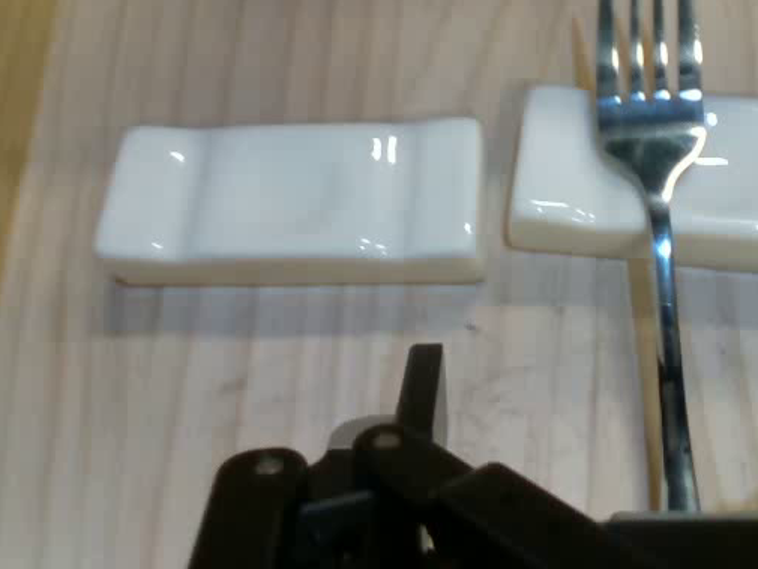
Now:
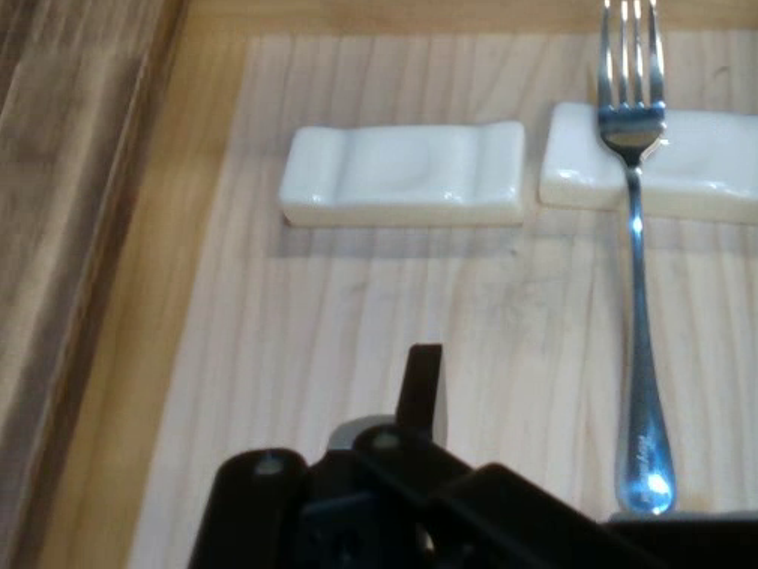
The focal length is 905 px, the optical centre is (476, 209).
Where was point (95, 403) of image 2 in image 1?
out of view
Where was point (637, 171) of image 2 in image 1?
[662, 200]
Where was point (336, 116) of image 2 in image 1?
[194, 105]
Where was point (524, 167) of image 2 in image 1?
[483, 191]
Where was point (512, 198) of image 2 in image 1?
[467, 246]
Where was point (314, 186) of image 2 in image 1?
[155, 227]
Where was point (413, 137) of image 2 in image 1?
[308, 146]
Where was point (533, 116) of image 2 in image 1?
[494, 105]
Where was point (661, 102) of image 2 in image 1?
[695, 90]
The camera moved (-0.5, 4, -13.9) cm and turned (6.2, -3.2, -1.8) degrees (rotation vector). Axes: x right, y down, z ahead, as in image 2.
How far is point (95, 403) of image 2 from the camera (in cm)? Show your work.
Match in image 1: out of view, so can't triangulate
Estimated depth ≈ 38.5 cm
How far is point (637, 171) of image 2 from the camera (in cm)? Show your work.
Match in image 1: (662, 200)
Lens distortion: small
Without the rotation = (662, 200) rotated by (-6.2, 3.2, 1.8) degrees = (715, 306)
Parallax in y = 306 − 171 = 135 px
Pixels from centre = 306 − 209 = 97 px
Depth = (focal length × move down − pixels from centre × move ahead) / parallax = (905 × 4 − 97 × (-13.9)) / 135 = (3620 − (-1348.3)) / 135 = 4968.3 / 135 = 36.8 cm
